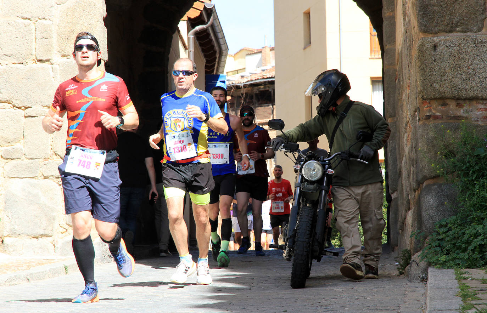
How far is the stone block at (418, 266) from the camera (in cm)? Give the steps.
Edge pixels: (419, 251), (419, 282)
Actual size: about 23.2 cm
Apparent size = 282 - 251 = 31 px
Focal length: about 1230 px
Distance from the camera = focal length * actual size / apparent size = 1230 * 23.2 / 31 = 920.5 cm
